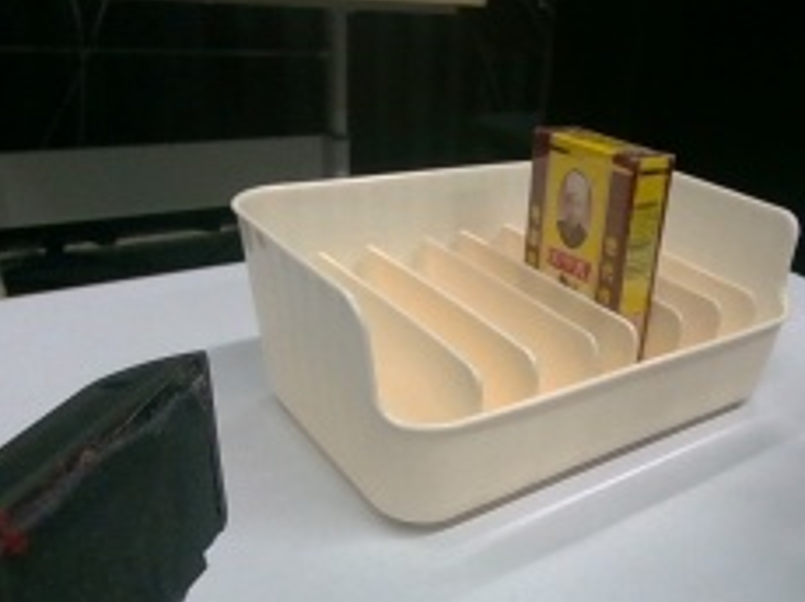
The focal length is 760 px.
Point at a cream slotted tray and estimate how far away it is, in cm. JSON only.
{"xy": [456, 376], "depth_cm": 26.7}
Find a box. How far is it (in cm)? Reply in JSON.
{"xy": [600, 176], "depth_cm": 30.1}
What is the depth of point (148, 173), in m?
1.679
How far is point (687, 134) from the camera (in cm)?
110.5
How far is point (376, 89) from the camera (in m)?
2.357
